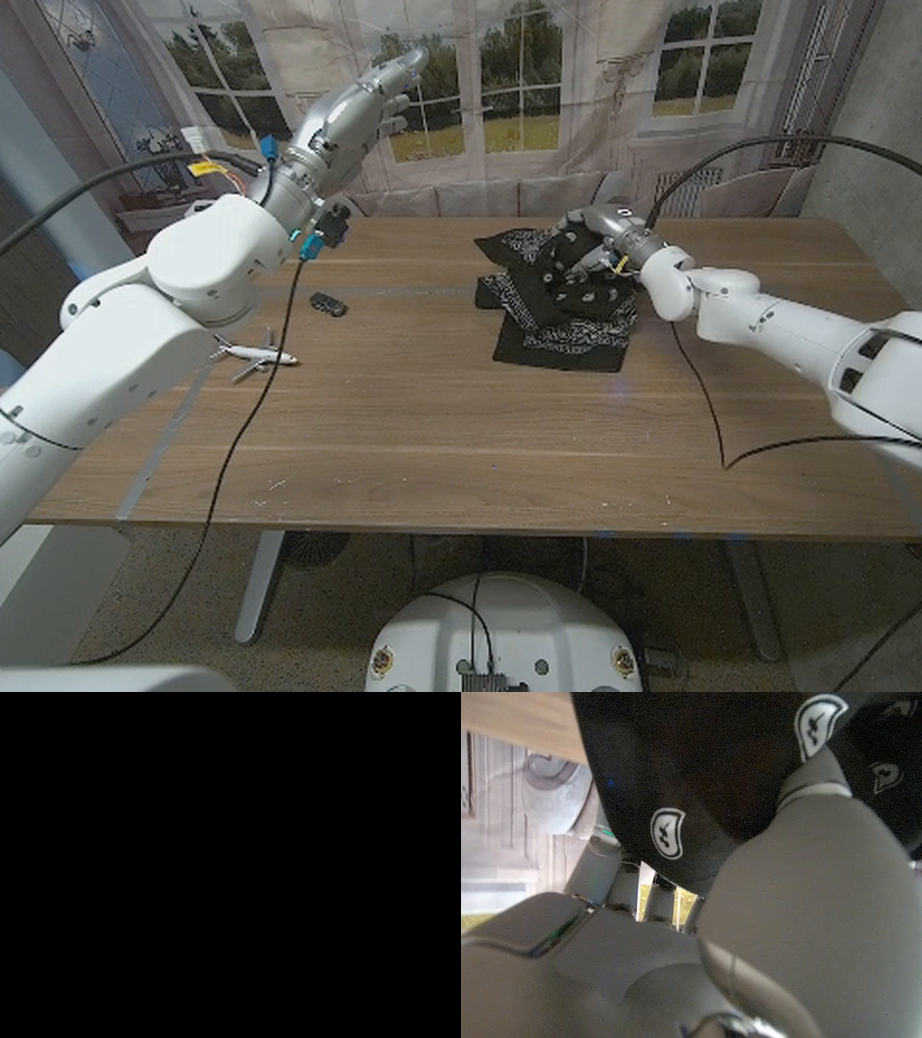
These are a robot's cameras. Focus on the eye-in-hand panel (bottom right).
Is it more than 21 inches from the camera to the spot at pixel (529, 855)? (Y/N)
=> N.
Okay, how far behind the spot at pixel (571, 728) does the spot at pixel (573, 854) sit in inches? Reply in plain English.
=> The spot at pixel (573, 854) sits 4.4 inches further back.
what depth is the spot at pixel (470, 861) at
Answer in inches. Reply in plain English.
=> The depth is 11.0 inches.
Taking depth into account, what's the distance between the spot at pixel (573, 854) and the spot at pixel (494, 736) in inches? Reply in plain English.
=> Roughly 6.3 inches.
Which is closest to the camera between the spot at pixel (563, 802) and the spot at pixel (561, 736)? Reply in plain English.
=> Closer: the spot at pixel (561, 736)
